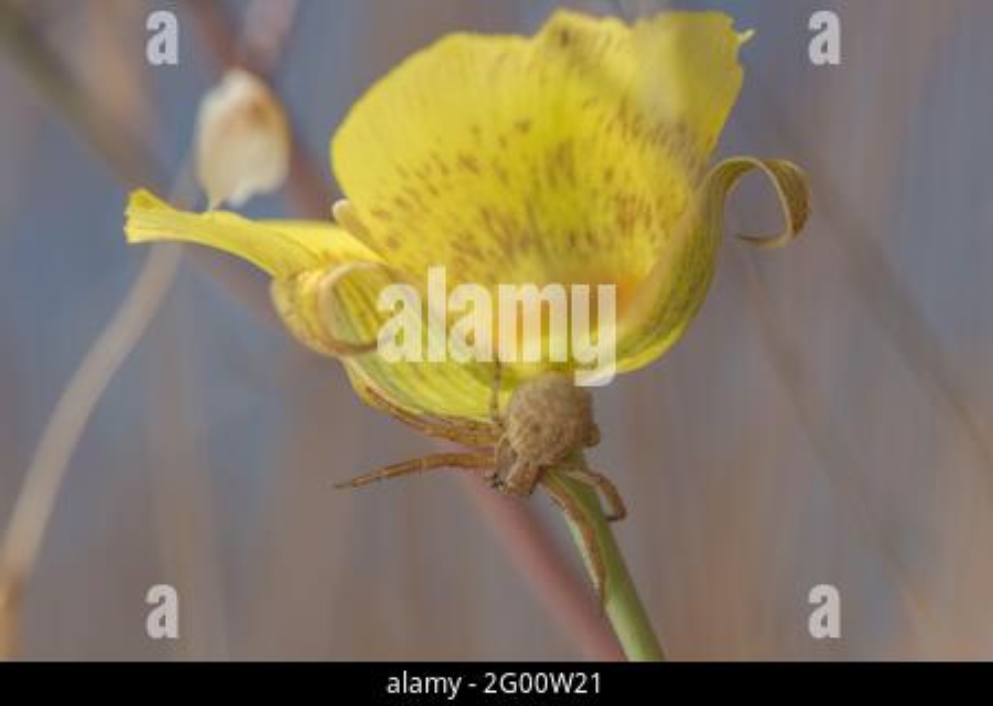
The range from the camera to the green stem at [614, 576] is 141mm.
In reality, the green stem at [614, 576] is 2mm wide.
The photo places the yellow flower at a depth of 146mm.
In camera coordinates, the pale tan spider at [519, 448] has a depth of 145mm.
